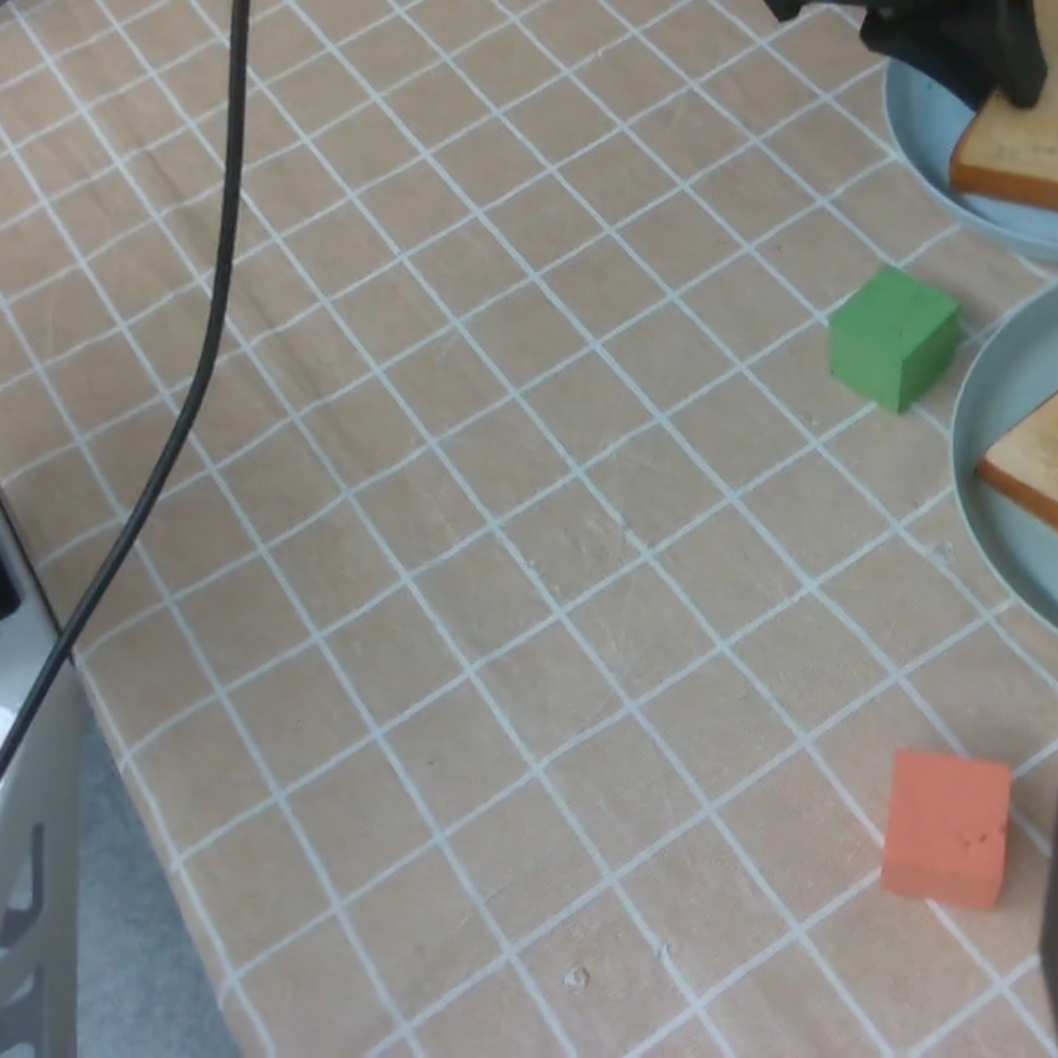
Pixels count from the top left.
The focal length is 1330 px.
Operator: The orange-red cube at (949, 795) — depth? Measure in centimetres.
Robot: The camera is 40.3 cm from the orange-red cube at (949, 795).
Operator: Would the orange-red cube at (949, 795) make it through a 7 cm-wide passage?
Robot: yes
